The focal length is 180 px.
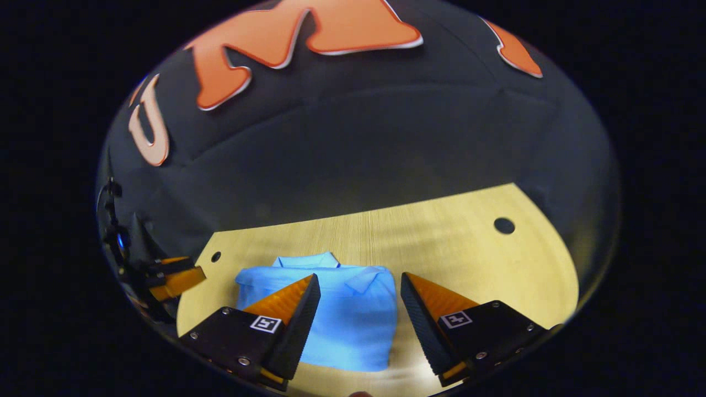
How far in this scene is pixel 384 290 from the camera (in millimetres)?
254

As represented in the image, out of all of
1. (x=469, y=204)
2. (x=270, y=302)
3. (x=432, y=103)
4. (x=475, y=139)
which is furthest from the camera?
(x=469, y=204)

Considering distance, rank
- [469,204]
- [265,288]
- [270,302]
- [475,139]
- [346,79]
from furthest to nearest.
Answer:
[469,204] > [265,288] > [475,139] > [346,79] > [270,302]

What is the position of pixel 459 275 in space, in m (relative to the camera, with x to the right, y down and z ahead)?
(0.177, 0.137, 0.234)

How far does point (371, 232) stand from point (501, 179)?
36.4 centimetres

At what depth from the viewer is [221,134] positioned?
0.23 m

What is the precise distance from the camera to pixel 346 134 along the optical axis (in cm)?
25.4

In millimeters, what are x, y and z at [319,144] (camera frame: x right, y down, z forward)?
(-56, -108, 268)

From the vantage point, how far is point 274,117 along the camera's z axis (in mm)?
218

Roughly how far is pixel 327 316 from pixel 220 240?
53.3cm

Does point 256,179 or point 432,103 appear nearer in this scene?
point 432,103

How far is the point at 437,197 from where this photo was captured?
1.285 feet

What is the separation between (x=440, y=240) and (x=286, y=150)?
0.34m

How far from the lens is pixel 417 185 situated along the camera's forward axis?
355mm

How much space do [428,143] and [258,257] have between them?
48.3cm

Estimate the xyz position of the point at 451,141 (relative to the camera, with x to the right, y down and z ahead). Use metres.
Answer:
(0.169, -0.121, 0.255)

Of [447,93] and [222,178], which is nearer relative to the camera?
[447,93]

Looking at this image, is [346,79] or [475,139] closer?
[346,79]

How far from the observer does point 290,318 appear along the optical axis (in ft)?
0.25

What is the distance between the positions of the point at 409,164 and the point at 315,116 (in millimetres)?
188

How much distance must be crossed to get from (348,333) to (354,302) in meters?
0.06

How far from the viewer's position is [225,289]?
0.32 m

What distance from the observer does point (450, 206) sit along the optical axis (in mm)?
369
